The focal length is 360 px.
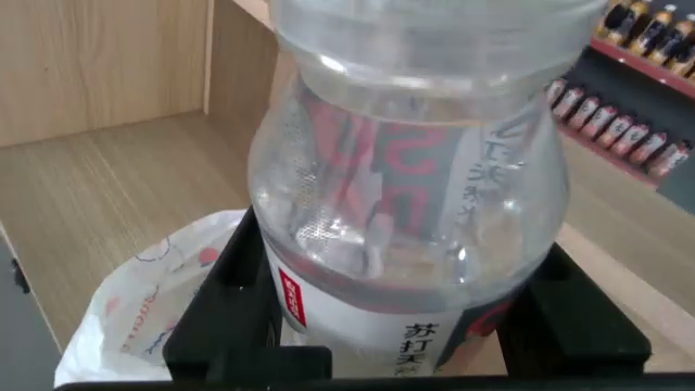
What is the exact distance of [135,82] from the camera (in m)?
0.541

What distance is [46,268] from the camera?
0.385 metres

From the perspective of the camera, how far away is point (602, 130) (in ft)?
5.296

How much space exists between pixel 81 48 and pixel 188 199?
24.1cm

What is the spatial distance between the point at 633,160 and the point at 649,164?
60 millimetres

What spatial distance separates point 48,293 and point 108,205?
12.6 centimetres

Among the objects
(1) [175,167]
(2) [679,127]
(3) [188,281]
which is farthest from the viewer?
(2) [679,127]

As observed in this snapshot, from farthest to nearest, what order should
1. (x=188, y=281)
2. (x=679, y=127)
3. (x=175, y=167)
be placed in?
(x=679, y=127) > (x=175, y=167) > (x=188, y=281)

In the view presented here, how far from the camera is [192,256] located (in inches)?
15.92

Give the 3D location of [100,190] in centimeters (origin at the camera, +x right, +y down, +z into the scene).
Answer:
(-32.8, -0.4, 47.2)

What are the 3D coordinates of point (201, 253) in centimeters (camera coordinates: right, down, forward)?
(-16.7, 7.0, 41.3)

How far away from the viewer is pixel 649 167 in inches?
59.76

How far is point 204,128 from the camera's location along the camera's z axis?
606mm

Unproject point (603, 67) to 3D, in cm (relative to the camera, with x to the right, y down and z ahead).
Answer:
(119.0, -57.6, 160.0)

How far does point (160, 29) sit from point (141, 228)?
294mm

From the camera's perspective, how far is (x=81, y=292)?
14.86 inches

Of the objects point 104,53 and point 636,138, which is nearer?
point 104,53

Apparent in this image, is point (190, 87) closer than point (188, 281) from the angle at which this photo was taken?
No

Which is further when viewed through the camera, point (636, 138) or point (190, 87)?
point (636, 138)

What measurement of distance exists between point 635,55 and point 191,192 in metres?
1.743

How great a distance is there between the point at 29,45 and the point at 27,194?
185mm

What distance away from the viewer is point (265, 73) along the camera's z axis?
676mm

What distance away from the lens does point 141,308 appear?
0.333 metres
